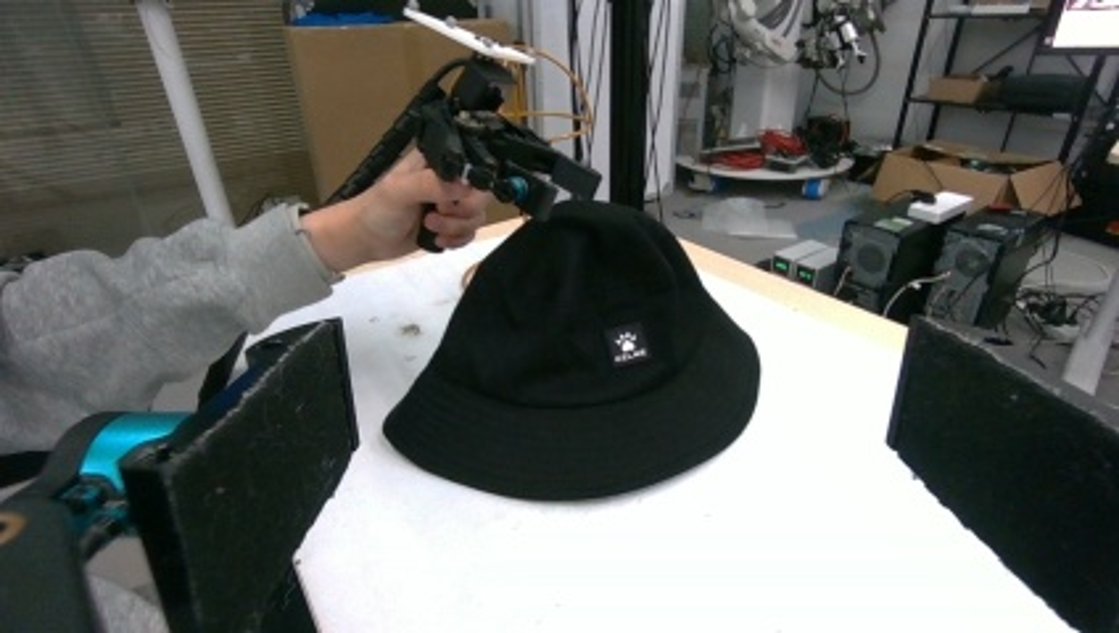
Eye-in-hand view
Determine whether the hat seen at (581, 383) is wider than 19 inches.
No

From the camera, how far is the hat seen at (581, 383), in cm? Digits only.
42.3

